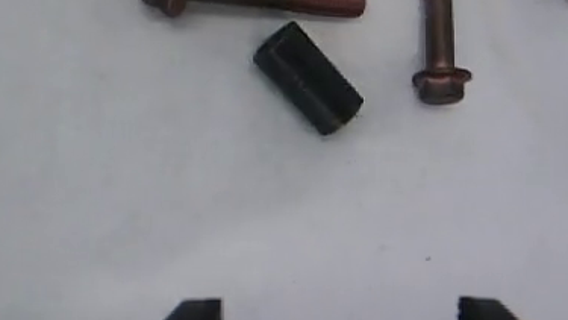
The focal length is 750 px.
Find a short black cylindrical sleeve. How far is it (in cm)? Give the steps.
Location: (306, 78)
Opposite edges: (269, 36), (346, 124)
Apparent span = √((346 - 269)² + (124 - 36)²) = 117 px
Actual span ≈ 3.6 cm
Distance = focal length · actual span / apparent span = 750 · 3.6 / 117 = 23.1 cm
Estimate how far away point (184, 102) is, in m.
0.22
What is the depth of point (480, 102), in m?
0.27
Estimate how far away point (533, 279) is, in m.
0.28
